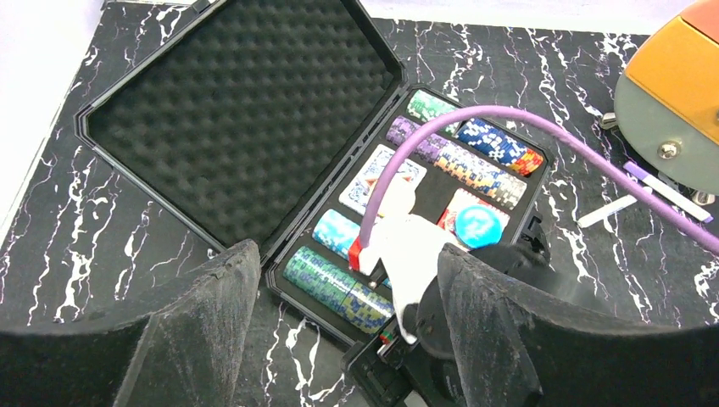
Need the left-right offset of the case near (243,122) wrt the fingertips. Estimate: 11.4 cm left.
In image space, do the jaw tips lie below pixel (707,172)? Yes.
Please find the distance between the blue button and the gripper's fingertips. I'd put it at 27.3 cm.
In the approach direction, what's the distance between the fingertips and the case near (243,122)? Still 23.7 cm.
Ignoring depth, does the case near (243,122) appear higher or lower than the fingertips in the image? The case near (243,122) is higher in the image.
